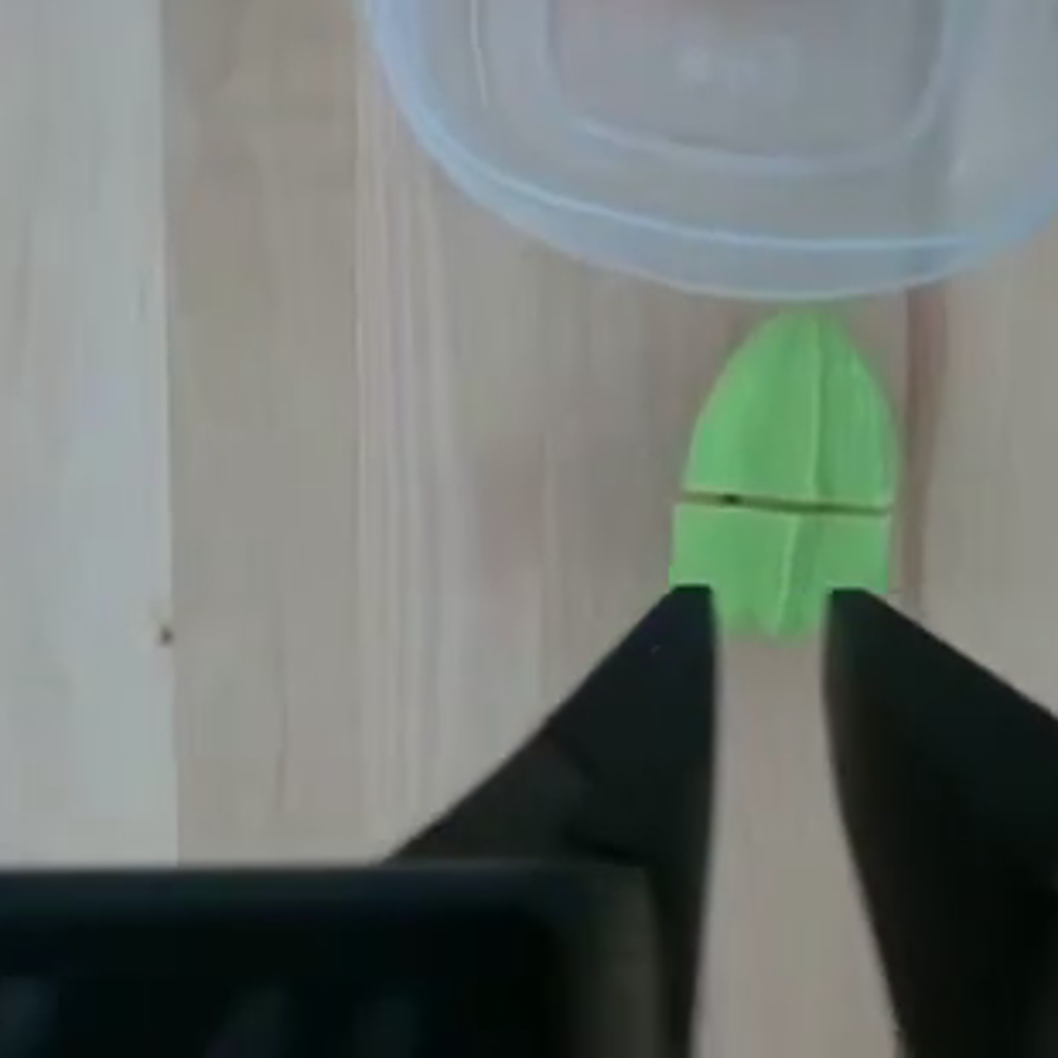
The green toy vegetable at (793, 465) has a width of 1.9 inches.
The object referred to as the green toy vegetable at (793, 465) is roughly 2.9 inches long.
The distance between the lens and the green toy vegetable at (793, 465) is 9.8 inches.
